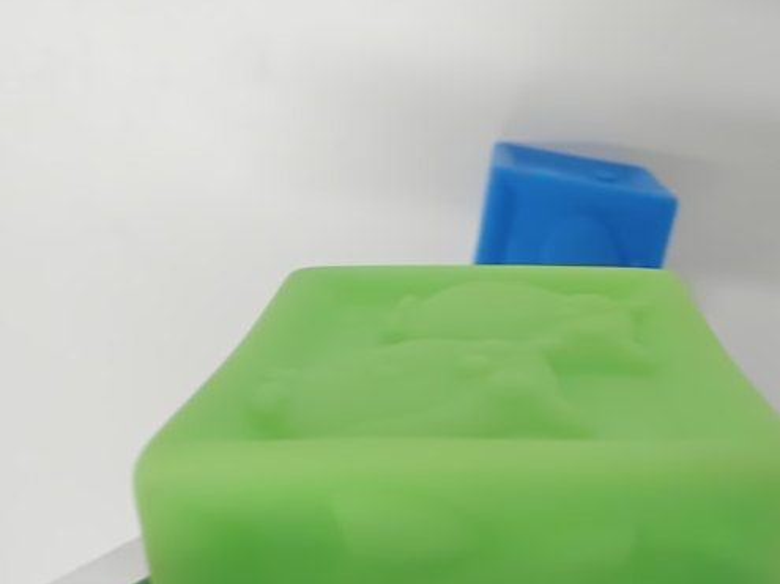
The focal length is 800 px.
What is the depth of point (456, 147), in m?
0.273
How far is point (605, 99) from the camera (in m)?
0.269
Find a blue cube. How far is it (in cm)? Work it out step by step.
Pixel: (561, 208)
Edge pixels: (485, 201), (668, 232)
Apparent size = √((668 - 485)² + (232 - 201)²) = 186 px
Physical size ≈ 5.3 cm
Depth = focal length · physical size / apparent size = 800 · 5.3 / 186 = 22.8 cm
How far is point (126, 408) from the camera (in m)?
0.302
